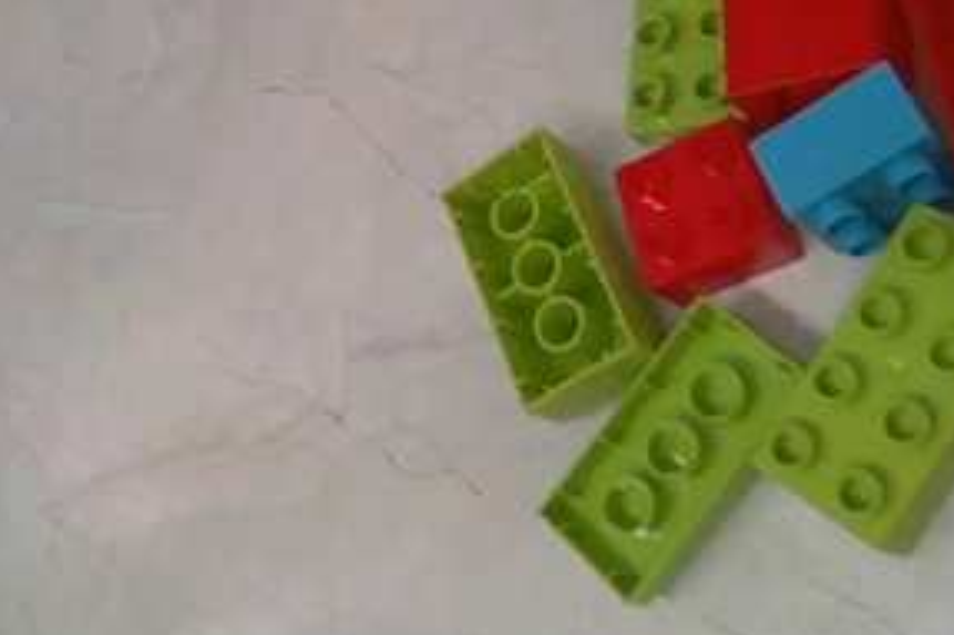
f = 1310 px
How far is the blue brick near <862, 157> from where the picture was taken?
Approx. 25.9 cm
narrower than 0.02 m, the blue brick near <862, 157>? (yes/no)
No
